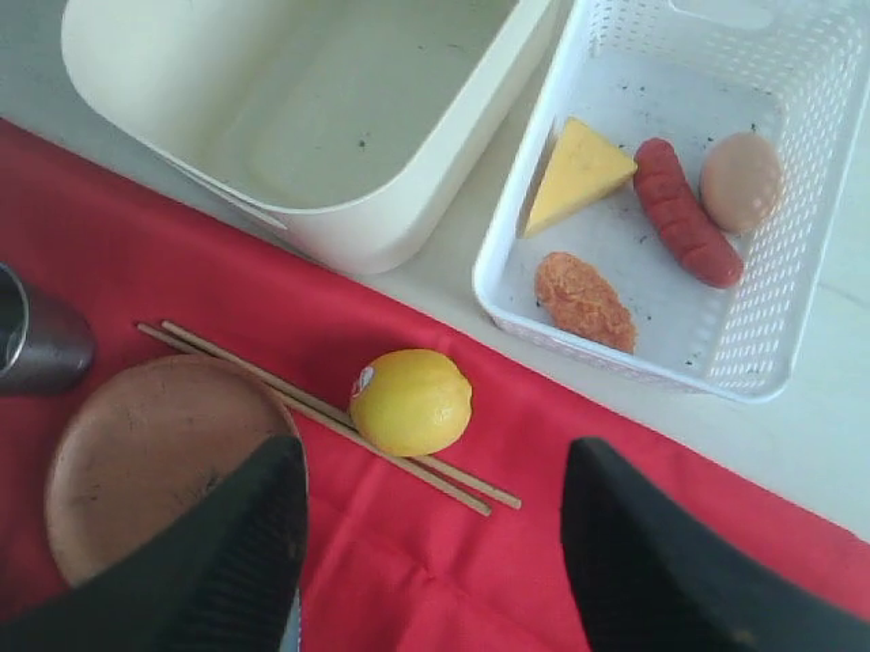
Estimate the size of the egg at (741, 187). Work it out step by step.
Actual size ≈ 5.5 cm
Opposite edges: (741, 133), (741, 232)
Size in pixels = 232 - 133 = 99 px
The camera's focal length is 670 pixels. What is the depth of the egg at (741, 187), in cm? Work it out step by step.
Depth = focal length * actual size / size in pixels = 670 * 5.5 / 99 = 37.2 cm
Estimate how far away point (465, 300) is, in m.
0.403
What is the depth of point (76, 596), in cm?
7.0
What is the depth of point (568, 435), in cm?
37.3
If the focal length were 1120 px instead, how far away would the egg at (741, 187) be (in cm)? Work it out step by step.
Depth = focal length * actual size / size in pixels = 1120 * 5.5 / 99 = 62.2 cm
